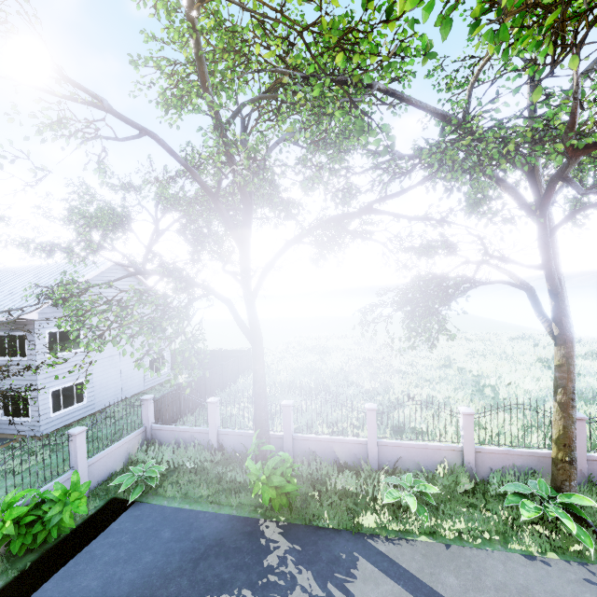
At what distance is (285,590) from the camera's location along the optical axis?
698 centimetres

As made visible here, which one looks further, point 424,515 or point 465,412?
point 465,412

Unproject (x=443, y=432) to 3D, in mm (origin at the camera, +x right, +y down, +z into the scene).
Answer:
(6249, 5767, 12859)

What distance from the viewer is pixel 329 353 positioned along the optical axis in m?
32.2

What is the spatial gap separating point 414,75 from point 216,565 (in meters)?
15.2

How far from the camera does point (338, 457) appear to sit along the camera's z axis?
11656 millimetres

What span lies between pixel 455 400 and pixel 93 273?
22.4 metres

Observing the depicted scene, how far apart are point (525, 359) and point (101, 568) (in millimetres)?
30867

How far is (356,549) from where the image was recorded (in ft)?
26.2

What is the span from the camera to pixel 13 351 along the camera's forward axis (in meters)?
14.9

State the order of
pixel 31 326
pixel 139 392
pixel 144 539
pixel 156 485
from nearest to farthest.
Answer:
pixel 144 539, pixel 156 485, pixel 31 326, pixel 139 392

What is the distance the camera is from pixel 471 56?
31.2 feet

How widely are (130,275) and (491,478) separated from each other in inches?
595

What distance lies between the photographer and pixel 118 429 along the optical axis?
1523 cm

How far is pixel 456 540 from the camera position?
27.0 feet

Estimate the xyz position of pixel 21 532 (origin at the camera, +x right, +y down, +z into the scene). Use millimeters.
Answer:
(-7257, 6131, 7832)

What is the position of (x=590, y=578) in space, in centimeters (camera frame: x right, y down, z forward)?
(680, 654, 696)

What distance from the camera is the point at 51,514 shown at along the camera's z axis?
7.77 metres

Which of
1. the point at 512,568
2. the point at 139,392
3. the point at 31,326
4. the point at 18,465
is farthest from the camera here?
the point at 139,392

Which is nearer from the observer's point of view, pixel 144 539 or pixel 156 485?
pixel 144 539

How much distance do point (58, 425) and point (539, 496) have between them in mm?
20738

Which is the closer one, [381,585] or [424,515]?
[381,585]

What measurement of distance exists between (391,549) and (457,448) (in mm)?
4408
